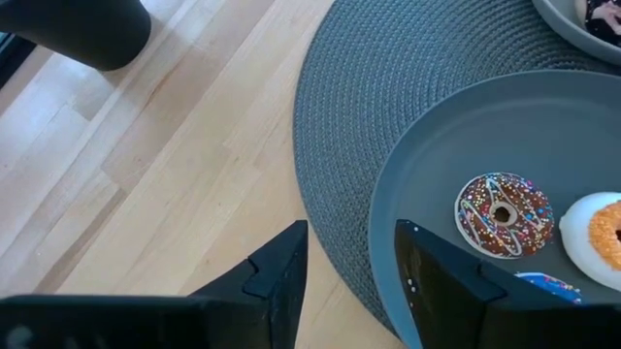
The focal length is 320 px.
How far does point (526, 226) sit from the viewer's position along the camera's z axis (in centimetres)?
16.7

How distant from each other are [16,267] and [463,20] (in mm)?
411

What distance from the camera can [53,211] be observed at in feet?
0.892

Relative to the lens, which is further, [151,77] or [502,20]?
[151,77]

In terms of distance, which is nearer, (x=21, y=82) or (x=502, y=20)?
(x=502, y=20)

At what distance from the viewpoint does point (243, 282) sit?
63mm

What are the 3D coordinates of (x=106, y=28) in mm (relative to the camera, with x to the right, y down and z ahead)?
(-183, -132, 274)

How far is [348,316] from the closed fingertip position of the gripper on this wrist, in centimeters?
11.0

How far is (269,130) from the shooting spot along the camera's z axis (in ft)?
0.801

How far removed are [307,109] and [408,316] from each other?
0.512 feet

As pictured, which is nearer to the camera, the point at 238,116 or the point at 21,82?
the point at 238,116

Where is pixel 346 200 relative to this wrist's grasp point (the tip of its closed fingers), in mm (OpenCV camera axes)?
(12, -4, 103)

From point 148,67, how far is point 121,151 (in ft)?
0.277

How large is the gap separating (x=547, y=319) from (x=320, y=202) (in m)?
0.173

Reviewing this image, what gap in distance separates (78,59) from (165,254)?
214 millimetres

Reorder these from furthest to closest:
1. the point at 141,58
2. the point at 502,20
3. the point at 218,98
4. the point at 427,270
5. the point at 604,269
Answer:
1. the point at 141,58
2. the point at 218,98
3. the point at 502,20
4. the point at 604,269
5. the point at 427,270

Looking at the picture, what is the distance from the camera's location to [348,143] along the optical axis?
0.223m

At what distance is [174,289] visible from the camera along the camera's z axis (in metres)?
0.227

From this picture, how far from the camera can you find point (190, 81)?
276 mm

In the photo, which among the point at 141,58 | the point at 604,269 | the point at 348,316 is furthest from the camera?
the point at 141,58

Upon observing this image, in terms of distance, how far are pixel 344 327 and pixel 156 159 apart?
0.648 ft

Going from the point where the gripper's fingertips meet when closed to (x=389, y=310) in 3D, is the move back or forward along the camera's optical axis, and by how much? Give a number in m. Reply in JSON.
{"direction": "forward", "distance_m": 0.059}

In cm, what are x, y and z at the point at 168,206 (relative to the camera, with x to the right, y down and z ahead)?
(-11.5, 2.2, 24.7)

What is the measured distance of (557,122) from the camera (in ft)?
0.622

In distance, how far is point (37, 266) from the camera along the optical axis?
0.261 meters

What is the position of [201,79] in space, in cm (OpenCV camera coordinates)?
(-9.8, -8.7, 27.4)

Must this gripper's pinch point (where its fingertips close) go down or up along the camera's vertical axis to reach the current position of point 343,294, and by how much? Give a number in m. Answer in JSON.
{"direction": "down", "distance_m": 0.055}
